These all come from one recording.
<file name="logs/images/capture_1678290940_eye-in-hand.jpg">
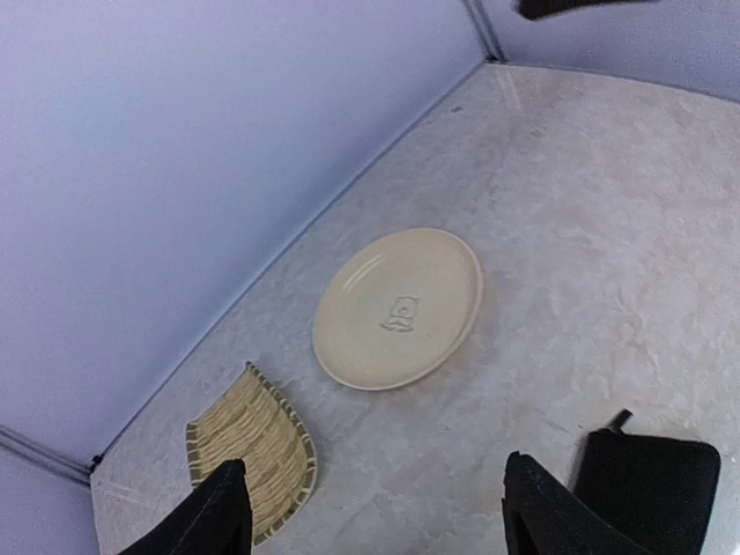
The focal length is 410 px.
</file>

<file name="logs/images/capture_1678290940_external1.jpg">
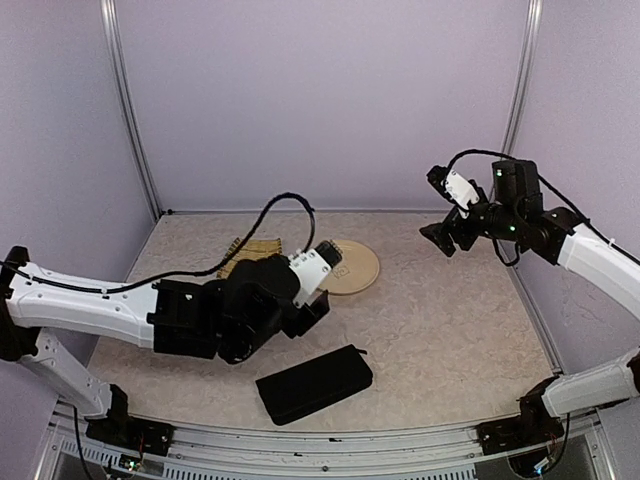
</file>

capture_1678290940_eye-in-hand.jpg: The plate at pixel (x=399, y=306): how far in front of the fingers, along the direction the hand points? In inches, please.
12.9 inches
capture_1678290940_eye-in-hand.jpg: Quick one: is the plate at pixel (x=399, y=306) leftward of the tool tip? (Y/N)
N
